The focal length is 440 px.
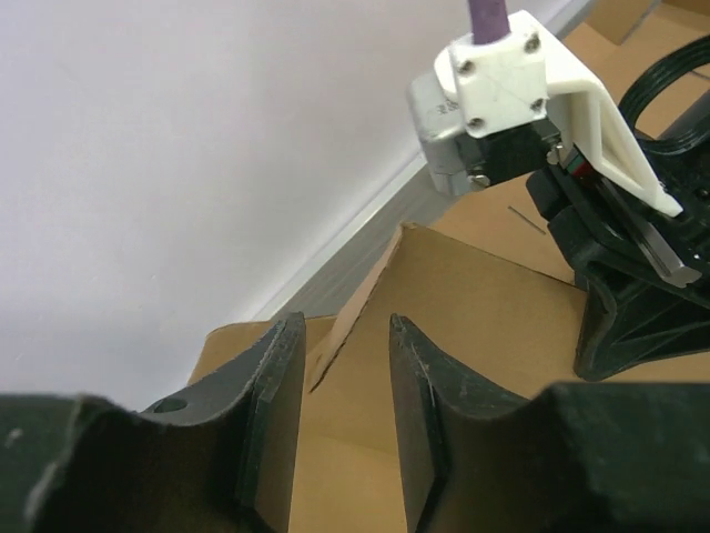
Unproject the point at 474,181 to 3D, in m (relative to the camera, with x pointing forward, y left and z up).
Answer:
(0.123, -0.033, 0.025)

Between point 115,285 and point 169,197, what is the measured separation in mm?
130

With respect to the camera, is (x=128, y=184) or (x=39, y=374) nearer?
(x=128, y=184)

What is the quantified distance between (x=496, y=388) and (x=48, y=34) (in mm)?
416

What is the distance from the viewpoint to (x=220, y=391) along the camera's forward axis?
80mm

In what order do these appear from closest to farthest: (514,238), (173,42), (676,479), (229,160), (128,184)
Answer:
(676,479), (173,42), (128,184), (229,160), (514,238)

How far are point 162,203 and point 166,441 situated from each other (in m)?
0.483

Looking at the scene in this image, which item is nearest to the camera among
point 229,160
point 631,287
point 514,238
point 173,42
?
point 631,287

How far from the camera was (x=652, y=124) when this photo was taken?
1.661ft

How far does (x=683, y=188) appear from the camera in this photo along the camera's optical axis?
0.131m

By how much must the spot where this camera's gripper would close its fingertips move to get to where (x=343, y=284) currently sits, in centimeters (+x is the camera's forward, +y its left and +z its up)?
(46.6, 1.5, -0.4)

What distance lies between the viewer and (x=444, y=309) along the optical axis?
0.184m

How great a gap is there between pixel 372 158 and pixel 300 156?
0.120m

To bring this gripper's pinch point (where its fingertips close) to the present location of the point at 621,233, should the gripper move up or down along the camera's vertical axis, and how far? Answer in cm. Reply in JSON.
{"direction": "up", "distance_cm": 2.9}

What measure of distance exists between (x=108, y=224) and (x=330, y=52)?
0.990 ft

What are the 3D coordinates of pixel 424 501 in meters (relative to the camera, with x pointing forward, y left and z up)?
(0.075, -0.012, -0.040)

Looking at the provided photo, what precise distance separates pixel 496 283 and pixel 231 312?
53.6 cm

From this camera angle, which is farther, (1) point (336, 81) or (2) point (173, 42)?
(1) point (336, 81)

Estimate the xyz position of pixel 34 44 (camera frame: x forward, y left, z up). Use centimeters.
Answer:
(33.2, 24.7, 17.2)

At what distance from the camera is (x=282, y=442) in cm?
9.6

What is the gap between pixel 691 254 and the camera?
121 millimetres

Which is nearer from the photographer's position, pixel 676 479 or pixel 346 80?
pixel 676 479

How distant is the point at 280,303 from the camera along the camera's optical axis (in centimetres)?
65.6

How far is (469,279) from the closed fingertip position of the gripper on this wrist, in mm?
58

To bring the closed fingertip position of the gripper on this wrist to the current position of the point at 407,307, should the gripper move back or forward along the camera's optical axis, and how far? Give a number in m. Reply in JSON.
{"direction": "forward", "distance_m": 0.032}

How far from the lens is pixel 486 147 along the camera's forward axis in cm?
11.3

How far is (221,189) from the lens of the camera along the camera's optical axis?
508mm
